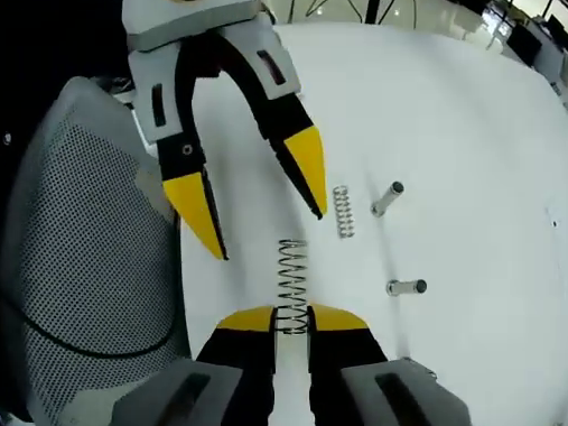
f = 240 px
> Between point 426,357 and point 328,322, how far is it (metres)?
Approx. 0.192 metres
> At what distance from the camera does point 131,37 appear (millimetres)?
Approx. 76 millimetres
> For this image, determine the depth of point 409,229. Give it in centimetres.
Approx. 23.0 centimetres
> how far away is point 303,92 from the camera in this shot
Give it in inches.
Approx. 11.8 inches
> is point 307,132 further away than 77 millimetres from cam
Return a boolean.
True
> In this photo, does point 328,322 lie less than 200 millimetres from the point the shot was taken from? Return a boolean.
True
